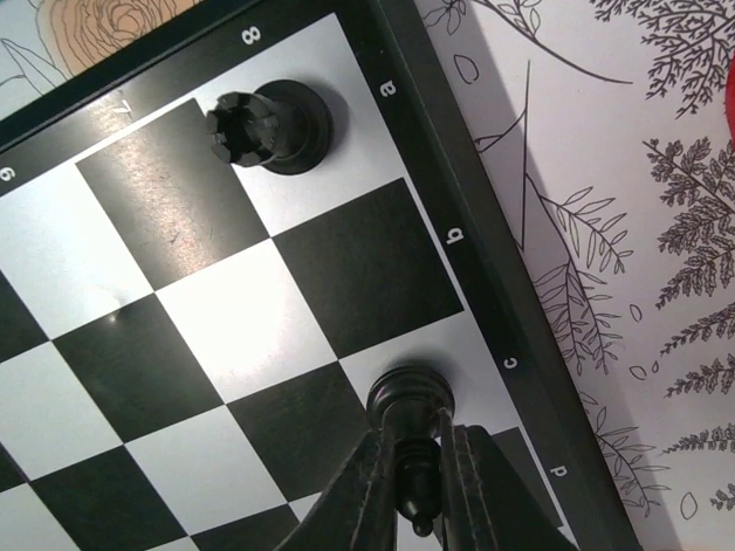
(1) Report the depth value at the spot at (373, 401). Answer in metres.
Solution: It's about 0.113 metres away.
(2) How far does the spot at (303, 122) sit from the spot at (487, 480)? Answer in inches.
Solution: Straight line: 2.6 inches.
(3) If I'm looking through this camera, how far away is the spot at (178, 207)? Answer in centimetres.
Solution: It's roughly 11.2 centimetres from the lens.
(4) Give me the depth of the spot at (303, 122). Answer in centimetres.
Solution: Close to 9.0 centimetres.
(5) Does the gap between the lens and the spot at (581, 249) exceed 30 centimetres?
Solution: no
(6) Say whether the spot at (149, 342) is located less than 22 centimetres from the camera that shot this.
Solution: yes
